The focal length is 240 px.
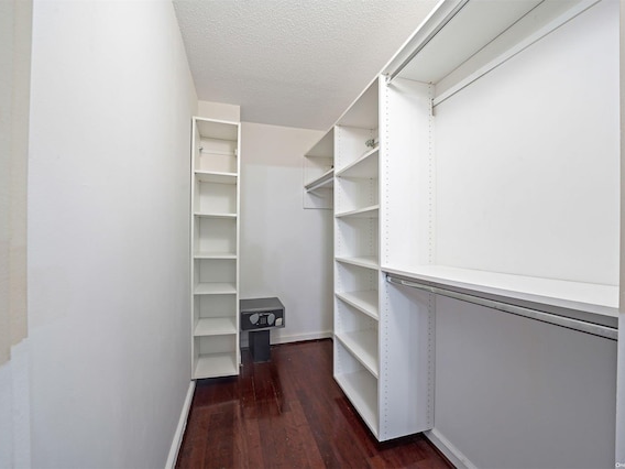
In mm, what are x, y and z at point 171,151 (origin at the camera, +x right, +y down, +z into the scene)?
(-792, -462, 1312)

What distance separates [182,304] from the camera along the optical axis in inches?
62.1

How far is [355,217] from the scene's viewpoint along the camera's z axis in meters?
2.07

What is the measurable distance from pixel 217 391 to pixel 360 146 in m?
2.28

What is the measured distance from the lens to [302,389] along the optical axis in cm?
195

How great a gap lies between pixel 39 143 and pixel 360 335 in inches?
79.9

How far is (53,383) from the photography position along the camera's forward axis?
1.44ft

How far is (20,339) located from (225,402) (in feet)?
6.06

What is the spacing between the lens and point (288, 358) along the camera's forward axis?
243 cm

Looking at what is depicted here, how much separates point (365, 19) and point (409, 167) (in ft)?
2.89

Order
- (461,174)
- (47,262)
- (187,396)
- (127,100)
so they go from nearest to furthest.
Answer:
(47,262) < (127,100) < (461,174) < (187,396)

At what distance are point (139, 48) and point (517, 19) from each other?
1.52 metres

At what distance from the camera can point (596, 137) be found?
2.81 feet

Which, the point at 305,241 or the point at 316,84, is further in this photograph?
the point at 305,241

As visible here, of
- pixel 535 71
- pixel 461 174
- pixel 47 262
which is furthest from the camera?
pixel 461 174

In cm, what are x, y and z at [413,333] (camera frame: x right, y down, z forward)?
(58, 57, 144)

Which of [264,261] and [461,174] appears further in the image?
[264,261]

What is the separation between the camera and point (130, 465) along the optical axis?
77 centimetres

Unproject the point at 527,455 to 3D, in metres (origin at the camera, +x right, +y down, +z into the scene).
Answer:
(0.88, 0.91, 1.04)

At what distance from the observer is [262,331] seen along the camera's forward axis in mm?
2372

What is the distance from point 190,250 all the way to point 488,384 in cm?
202

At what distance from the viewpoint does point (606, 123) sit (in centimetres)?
83

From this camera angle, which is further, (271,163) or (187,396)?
(271,163)
